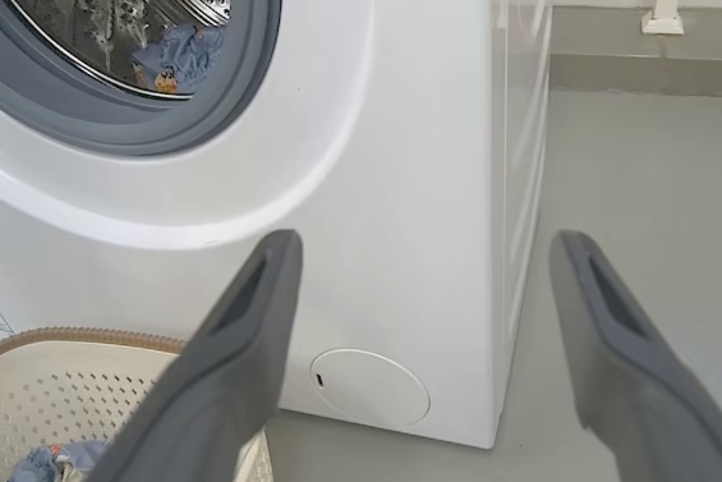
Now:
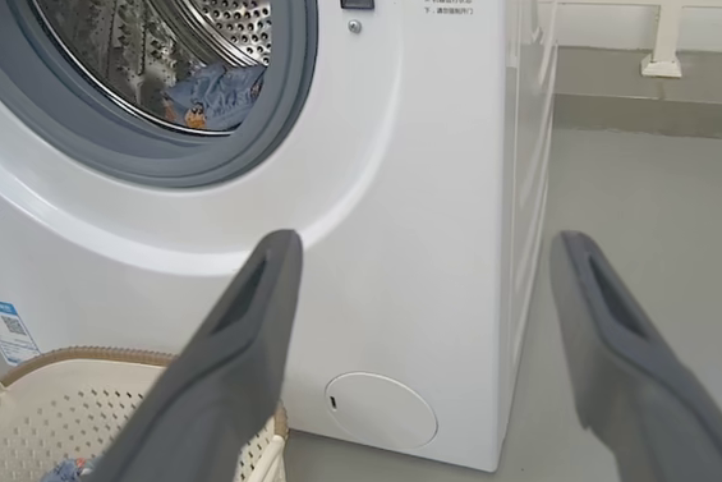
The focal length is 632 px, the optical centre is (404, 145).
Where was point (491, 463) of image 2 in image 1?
[487, 440]
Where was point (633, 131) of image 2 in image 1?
[633, 91]
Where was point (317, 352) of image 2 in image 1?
[304, 330]
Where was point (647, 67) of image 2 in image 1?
[647, 24]
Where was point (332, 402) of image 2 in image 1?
[319, 379]
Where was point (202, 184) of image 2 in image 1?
[169, 151]
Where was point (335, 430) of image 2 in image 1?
[322, 408]
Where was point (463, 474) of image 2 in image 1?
[457, 451]
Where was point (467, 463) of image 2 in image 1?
[461, 440]
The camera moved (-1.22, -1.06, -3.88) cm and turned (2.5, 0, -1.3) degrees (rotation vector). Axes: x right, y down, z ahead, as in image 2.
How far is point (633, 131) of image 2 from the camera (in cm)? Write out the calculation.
Same point in image 1: (633, 91)
Lens distortion: small
Corrected for the turn = (633, 91) rotated by (-2.5, 0, 1.3) degrees = (633, 124)
Parallax in y = 124 - 131 = -7 px, too small to triangulate
Estimated depth: about 101.8 cm
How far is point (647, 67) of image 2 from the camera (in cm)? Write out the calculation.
Same point in image 1: (647, 24)
Lens distortion: small
Corrected for the turn = (647, 24) rotated by (-2.5, 0, 1.3) degrees = (648, 58)
Parallax in y = 58 - 67 = -9 px, too small to triangulate
Estimated depth: about 106.0 cm
